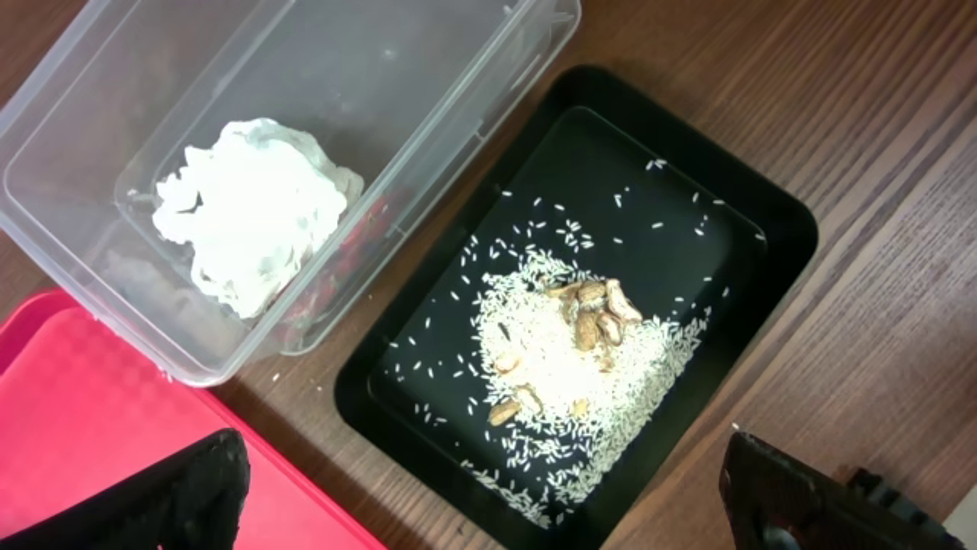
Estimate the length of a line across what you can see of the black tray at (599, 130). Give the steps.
Actual size ≈ 27.2 cm
Edge pixels: (442, 496), (708, 140)
Apparent size = √((708 - 442)² + (496 - 140)²) = 444 px
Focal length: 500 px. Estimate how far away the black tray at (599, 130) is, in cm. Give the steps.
Depth = focal length × actual size / apparent size = 500 × 27.2 / 444 = 30.6 cm
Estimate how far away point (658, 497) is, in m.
0.325
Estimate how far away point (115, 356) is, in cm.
35.0
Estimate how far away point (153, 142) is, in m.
0.350
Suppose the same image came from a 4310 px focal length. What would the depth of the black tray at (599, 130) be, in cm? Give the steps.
Depth = focal length × actual size / apparent size = 4310 × 27.2 / 444 = 264.0 cm
